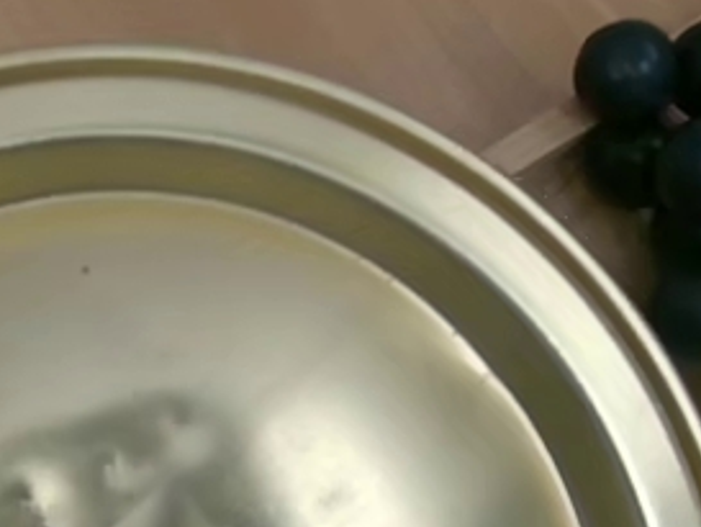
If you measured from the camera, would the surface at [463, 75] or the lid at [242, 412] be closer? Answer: lid at [242, 412]
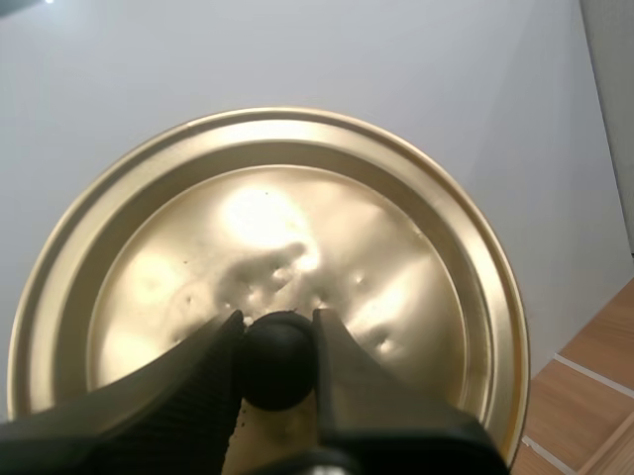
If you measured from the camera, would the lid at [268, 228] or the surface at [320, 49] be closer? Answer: lid at [268, 228]
